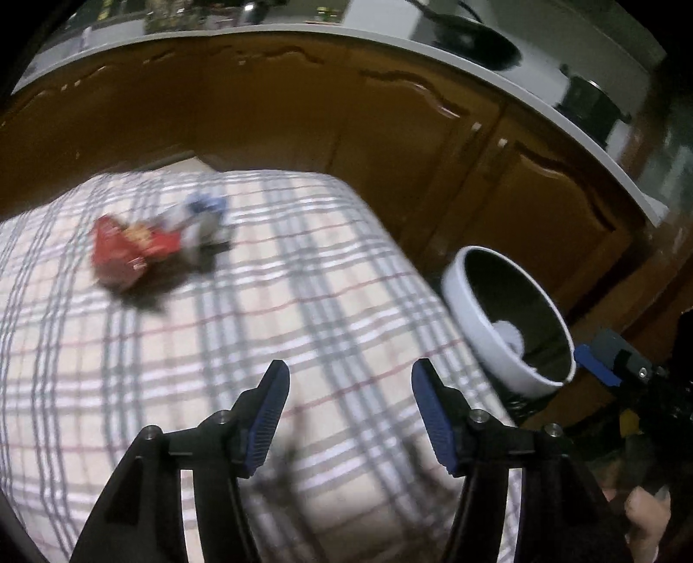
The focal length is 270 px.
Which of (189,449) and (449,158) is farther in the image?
(449,158)

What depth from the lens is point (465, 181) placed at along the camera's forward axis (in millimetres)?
592

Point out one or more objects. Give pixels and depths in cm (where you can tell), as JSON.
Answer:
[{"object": "blue-white crumpled wrapper", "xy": [204, 217], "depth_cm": 16.9}, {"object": "bin", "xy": [472, 312], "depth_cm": 21.5}, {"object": "red snack wrapper", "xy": [126, 251], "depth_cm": 12.5}, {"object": "plaid cloth", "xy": [260, 325], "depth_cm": 17.9}, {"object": "grey countertop", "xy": [542, 95]}]

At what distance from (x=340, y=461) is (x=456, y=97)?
71.1 centimetres

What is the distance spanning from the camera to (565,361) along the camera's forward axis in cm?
25.6

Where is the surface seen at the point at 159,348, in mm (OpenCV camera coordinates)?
(-125, 34, 143)

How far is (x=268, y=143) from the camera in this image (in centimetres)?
85.9

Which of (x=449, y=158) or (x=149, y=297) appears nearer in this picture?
(x=149, y=297)

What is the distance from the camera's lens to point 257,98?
76.2 centimetres

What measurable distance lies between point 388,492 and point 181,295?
19.1 cm

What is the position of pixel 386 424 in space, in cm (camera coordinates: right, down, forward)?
(2.3, 8.1, 15.6)

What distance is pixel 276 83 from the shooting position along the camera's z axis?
2.257 feet

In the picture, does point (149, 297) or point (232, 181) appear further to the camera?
point (232, 181)

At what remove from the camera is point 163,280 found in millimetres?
175

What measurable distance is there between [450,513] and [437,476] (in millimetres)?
28

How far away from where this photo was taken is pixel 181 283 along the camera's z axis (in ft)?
0.587

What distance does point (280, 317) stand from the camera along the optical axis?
189 millimetres

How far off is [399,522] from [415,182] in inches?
28.53
